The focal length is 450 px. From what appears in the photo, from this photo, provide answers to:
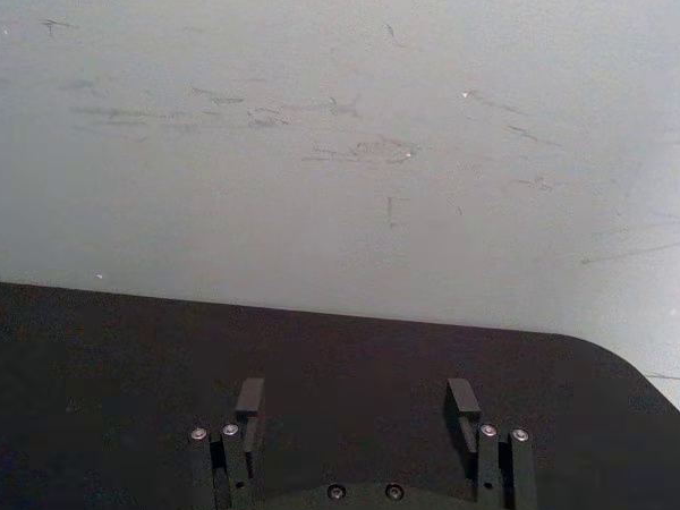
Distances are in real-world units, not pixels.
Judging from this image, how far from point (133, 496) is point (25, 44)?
325 millimetres

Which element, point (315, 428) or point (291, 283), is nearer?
point (315, 428)

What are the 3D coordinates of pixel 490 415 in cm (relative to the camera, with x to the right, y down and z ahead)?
(11.0, 11.8, 32.7)

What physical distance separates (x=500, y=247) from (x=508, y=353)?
93mm

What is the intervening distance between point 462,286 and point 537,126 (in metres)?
0.151

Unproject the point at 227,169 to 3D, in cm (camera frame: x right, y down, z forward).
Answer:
(-9.3, -7.1, 36.8)

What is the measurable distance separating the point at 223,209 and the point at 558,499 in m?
0.319

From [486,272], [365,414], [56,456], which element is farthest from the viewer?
[486,272]

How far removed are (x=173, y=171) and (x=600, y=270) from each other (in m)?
0.389

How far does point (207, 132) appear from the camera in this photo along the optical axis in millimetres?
355

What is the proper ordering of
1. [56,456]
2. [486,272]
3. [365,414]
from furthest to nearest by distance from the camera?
[486,272] → [365,414] → [56,456]

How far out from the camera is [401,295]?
0.417 meters

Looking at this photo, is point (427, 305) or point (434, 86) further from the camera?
point (427, 305)

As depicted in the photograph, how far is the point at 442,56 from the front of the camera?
335 millimetres

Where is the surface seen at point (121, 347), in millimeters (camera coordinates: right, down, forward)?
(-165, 70, 335)

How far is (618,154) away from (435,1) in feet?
0.639

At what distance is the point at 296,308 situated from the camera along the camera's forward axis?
0.420 metres

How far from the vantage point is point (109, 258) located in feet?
1.304

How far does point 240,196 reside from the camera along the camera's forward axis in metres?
0.377

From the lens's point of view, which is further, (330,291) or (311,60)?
(330,291)

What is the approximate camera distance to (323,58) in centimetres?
33.5

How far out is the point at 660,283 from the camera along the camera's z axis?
1.365 ft

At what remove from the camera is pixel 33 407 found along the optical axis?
0.929 feet
